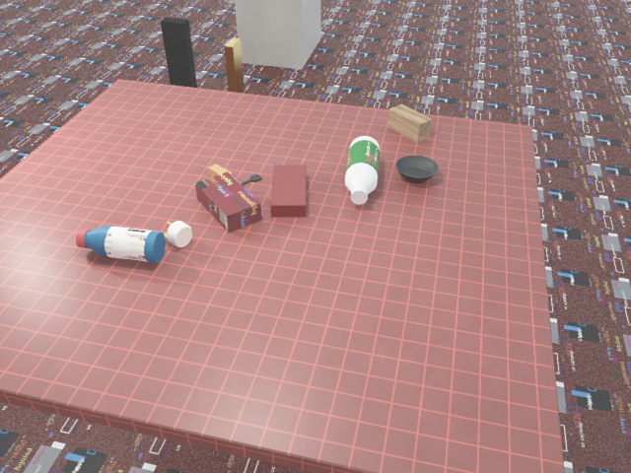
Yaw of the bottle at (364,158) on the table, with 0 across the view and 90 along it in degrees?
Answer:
83
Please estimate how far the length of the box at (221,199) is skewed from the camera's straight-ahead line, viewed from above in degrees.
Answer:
35
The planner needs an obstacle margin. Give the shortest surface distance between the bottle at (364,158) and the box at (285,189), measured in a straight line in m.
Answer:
0.07
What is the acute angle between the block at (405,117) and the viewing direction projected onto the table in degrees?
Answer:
38
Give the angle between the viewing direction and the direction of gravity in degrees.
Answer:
51
